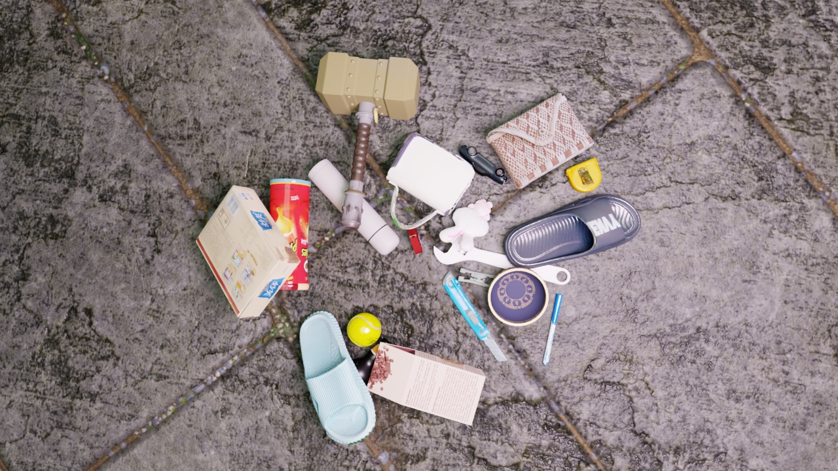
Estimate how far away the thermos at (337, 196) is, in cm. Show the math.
Opposite edges: (314, 164), (393, 250)
Real size parallel to the image plane ≈ 23.0 cm
Size in the image = √((393 − 314)² + (250 − 164)²) = 117 px
Focal length ≈ 600 px
Distance = focal length × real size / size in the image = 600 × 23.0 / 117 = 117.9 cm
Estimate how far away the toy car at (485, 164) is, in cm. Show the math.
Opposite edges: (459, 147), (505, 182)
Real size parallel to the image plane ≈ 11.3 cm
Size in the image = √((505 − 459)² + (182 − 147)²) = 58 px
Distance = focal length × real size / size in the image = 600 × 11.3 / 58 = 116.9 cm
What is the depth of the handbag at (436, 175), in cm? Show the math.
Opposite edges: (444, 149), (400, 228)
Real size parallel to the image plane ≈ 17.8 cm
Size in the image = √((444 − 400)² + (228 − 149)²) = 90 px
Distance = focal length × real size / size in the image = 600 × 17.8 / 90 = 118.7 cm
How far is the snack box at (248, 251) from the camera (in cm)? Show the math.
Opposite edges: (233, 186), (249, 318)
Real size parallel to the image plane ≈ 25.4 cm
Size in the image = √((249 − 233)² + (318 − 186)²) = 133 px
Distance = focal length × real size / size in the image = 600 × 25.4 / 133 = 114.6 cm
